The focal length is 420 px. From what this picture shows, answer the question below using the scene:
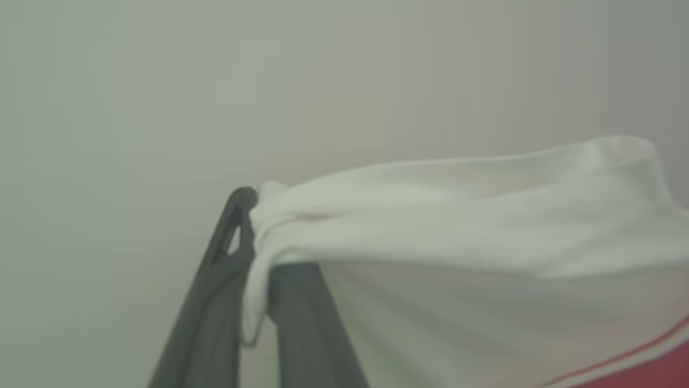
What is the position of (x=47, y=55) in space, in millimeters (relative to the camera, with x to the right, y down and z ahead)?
(-203, -95, 251)

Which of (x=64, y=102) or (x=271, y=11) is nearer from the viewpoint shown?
(x=64, y=102)

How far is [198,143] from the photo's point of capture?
0.288m

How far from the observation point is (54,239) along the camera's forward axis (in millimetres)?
291

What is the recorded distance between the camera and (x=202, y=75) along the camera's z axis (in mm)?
290

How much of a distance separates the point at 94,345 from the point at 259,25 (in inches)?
11.83

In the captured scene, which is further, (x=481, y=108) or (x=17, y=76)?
(x=481, y=108)

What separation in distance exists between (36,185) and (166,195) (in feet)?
0.316

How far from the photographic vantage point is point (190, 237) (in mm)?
297

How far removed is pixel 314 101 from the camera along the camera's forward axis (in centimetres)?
31.7

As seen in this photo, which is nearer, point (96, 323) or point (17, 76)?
point (17, 76)

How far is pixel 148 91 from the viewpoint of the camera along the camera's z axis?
27.1cm

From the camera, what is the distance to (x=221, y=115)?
0.296m

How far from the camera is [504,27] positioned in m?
0.352

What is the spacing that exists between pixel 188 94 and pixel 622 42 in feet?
1.211

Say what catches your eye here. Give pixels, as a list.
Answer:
- white sleeve (478, 234)

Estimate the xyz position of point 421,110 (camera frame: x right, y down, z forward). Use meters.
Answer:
(0.061, -0.068, 0.349)

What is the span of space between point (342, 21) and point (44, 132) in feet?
0.766
